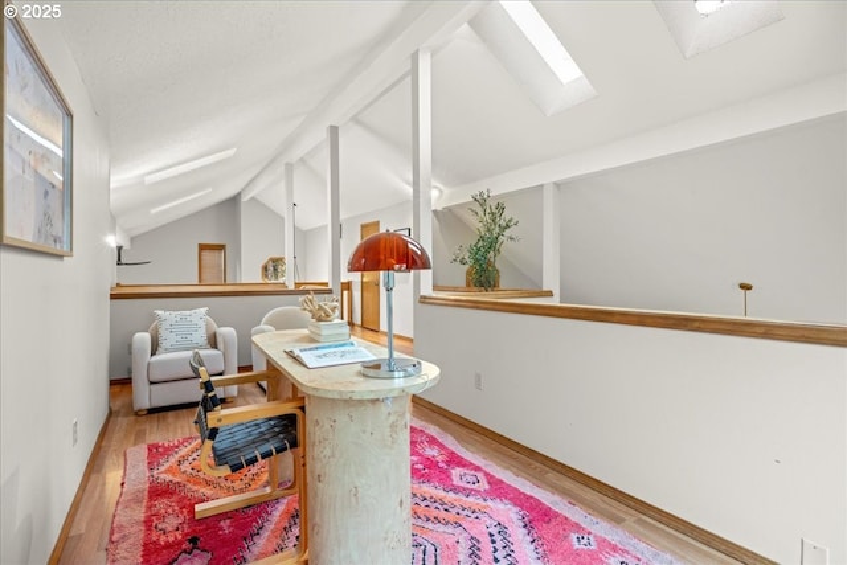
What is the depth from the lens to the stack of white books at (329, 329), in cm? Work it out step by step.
Opposite edges: (308, 331), (349, 331)
Physical size parallel to the image plane: about 19.0 cm
Apparent size = 349 - 308 = 41 px
Focal length: about 440 px
Depth = focal length * physical size / apparent size = 440 * 19.0 / 41 = 203.9 cm
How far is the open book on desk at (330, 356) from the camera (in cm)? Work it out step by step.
Opposite edges: (285, 351), (375, 358)
Physical size parallel to the image plane: about 34.8 cm
Apparent size = sqrt((375 - 285)^2 + (358 - 351)^2) = 90 px
Depth = focal length * physical size / apparent size = 440 * 34.8 / 90 = 170.1 cm
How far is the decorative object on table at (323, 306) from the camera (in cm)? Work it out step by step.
Opposite edges: (300, 306), (340, 306)
Physical size parallel to the image plane: about 18.8 cm
Apparent size = 340 - 300 = 40 px
Depth = focal length * physical size / apparent size = 440 * 18.8 / 40 = 206.8 cm
